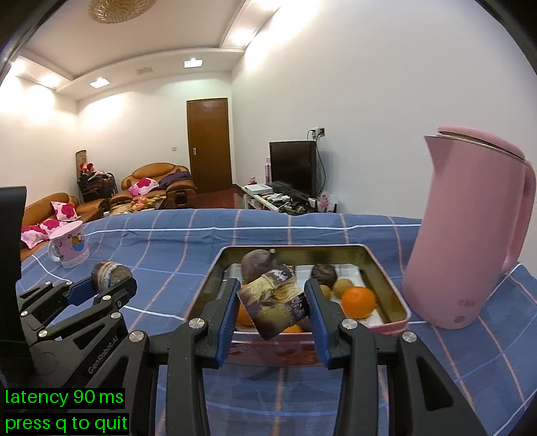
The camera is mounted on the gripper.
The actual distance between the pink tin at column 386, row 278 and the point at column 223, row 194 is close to 13.8 feet.
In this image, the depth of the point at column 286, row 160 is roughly 5.9 feet.
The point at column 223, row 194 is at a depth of 13.6 feet.
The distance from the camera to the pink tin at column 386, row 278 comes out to 0.6 feet.
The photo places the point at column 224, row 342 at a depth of 0.2 feet.
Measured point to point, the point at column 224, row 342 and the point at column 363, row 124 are 4.6 feet apart.
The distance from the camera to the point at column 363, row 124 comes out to 3.6 feet.
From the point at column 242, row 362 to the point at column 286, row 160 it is 6.0 feet.
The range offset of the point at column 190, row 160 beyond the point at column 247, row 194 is 4.9 feet.
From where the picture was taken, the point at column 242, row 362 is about 0.5 feet away.
